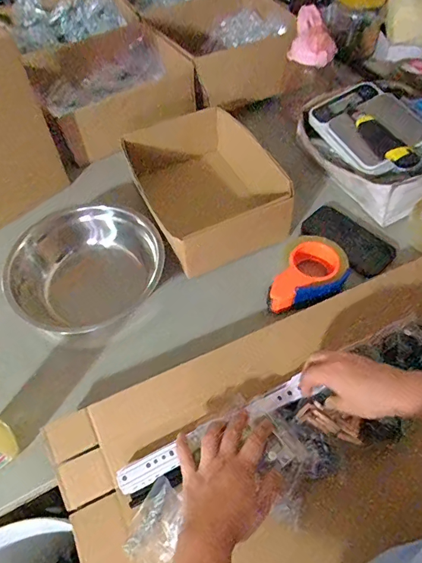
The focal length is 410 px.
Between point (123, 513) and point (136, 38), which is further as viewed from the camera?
point (136, 38)

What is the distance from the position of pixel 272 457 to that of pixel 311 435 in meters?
0.07

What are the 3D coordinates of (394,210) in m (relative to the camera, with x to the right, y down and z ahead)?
(0.321, -0.124, 0.713)

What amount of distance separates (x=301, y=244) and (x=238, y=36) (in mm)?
774

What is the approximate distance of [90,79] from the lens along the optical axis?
1.02 m

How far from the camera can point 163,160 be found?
2.546ft

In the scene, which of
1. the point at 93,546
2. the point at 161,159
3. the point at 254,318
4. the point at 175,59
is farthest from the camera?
the point at 175,59

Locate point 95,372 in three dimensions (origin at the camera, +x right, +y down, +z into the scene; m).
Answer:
(-0.192, 0.152, 0.678)

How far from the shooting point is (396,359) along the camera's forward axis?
562 mm

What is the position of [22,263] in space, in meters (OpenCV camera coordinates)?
(-0.285, -0.027, 0.618)

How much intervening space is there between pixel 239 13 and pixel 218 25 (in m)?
0.07

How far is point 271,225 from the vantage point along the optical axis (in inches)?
27.96

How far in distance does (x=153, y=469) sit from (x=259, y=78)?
0.97 metres

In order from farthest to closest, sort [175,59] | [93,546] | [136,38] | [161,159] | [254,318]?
[136,38]
[175,59]
[161,159]
[254,318]
[93,546]

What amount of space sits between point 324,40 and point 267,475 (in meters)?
0.83

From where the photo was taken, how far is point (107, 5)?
111.6cm

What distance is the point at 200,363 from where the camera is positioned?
1.918 ft

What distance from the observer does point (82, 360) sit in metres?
0.68

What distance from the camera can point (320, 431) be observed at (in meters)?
0.52

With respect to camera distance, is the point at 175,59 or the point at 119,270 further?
the point at 175,59

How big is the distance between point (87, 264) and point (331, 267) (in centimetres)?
41.6

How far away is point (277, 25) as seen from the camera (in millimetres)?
1085

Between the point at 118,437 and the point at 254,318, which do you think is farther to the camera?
the point at 254,318
